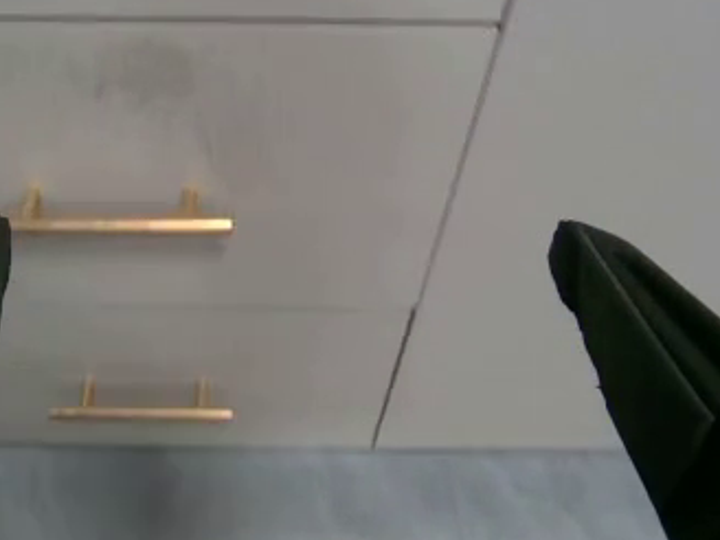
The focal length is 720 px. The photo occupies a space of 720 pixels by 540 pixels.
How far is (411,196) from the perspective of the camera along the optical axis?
49.3 centimetres

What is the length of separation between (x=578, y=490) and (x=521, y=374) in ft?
0.577

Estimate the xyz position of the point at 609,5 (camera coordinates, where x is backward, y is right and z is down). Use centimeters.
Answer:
(-40.3, 12.8, -14.0)

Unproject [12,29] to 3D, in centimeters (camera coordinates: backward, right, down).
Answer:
(-34.5, -18.0, -12.5)

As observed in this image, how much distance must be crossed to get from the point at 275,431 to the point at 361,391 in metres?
0.116

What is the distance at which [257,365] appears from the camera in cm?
63.2

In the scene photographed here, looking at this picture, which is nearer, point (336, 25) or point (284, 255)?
point (336, 25)

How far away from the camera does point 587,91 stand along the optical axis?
448 mm

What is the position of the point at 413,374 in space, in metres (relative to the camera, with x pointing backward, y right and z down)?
(-0.687, 0.045, 0.095)

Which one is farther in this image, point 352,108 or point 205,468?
point 205,468

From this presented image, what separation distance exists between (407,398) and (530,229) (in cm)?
25.1

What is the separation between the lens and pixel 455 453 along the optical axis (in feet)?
2.655

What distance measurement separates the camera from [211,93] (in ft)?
1.313

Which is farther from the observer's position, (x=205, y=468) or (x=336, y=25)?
(x=205, y=468)

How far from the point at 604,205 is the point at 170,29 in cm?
32.5

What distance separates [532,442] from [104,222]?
1.893 ft

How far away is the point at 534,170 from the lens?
0.493 meters

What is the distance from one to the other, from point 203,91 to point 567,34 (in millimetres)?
202

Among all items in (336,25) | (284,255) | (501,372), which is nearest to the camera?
(336,25)

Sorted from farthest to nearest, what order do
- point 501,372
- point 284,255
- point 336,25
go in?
point 501,372 > point 284,255 > point 336,25

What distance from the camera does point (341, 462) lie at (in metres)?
0.785

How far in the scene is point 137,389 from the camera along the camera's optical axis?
2.089 feet

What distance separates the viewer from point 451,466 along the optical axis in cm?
79.8
